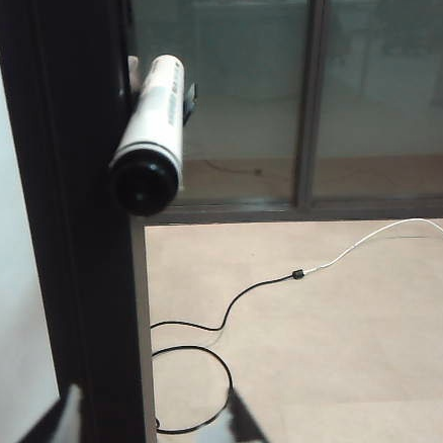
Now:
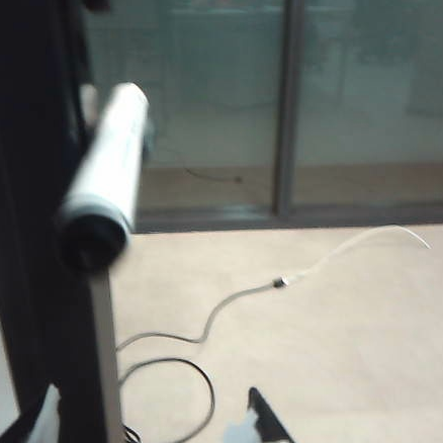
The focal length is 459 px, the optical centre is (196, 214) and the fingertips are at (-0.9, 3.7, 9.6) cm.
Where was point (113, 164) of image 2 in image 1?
[163, 118]
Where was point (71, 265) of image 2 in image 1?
[125, 205]
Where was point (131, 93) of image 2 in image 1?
[171, 62]
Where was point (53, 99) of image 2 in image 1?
[103, 58]
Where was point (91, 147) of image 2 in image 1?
[139, 106]
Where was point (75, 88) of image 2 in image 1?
[123, 48]
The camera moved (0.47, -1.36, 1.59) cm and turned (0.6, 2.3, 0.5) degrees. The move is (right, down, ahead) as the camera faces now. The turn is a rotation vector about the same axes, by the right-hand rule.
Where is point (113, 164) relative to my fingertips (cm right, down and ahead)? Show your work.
Same point in image 1: (163, 118)
Lens distortion: small
Without the rotation = (163, 118) rotated by (-0.6, -2.3, -0.5) degrees = (144, 123)
Parallax in y = 123 - 164 = -41 px
Pixels from centre = 123 - 214 = -91 px
Depth = (focal length * move down - pixels from centre * move ahead) / parallax = (459 * (-1.36) - (-91) * 1.59) / (-41) = (-624.24 - (-144.69)) / (-41) = -479.55 / (-41) = 11.7 cm
Right of the camera = (x - centre x) * depth / focal length = (113 - 196) * 11.7 / 459 = -2.1 cm
Down from the camera = (y - centre y) * depth / focal length = (164 - 214) * 11.7 / 459 = -1.3 cm
Offset = (right, down, depth) - fingertips = (-2.1, -1.3, 11.7) - (-0.9, 3.7, 9.6) = (-1.2, -5.0, 2.1) cm
Between the fingers? no
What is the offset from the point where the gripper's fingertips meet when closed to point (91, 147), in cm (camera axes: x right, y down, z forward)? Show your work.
Same point in image 1: (139, 106)
Lens distortion: small
Without the rotation = (139, 106) rotated by (-0.6, -2.3, -0.5) degrees = (119, 111)
Parallax in y = 111 - 147 = -36 px
Pixels from centre = 111 - 214 = -103 px
Depth = (focal length * move down - pixels from centre * move ahead) / parallax = (459 * (-1.36) - (-103) * 1.59) / (-36) = (-624.24 - (-163.77)) / (-36) = -460.47 / (-36) = 12.8 cm
Right of the camera = (x - centre x) * depth / focal length = (91 - 196) * 12.8 / 459 = -2.9 cm
Down from the camera = (y - centre y) * depth / focal length = (147 - 214) * 12.8 / 459 = -1.9 cm
Offset = (right, down, depth) - fingertips = (-2.9, -1.9, 12.8) - (-0.9, 3.7, 9.6) = (-2.0, -5.6, 3.2) cm
Between the fingers? no
